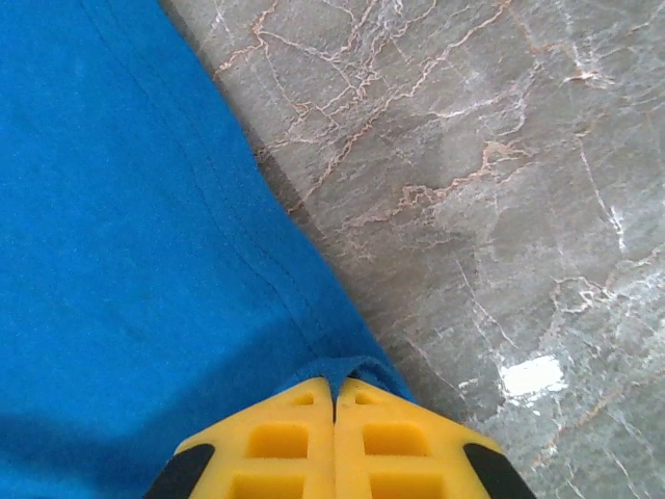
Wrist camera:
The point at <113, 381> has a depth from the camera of 124 mm.
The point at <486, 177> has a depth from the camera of 107 mm.
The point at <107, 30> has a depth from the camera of 108 mm.
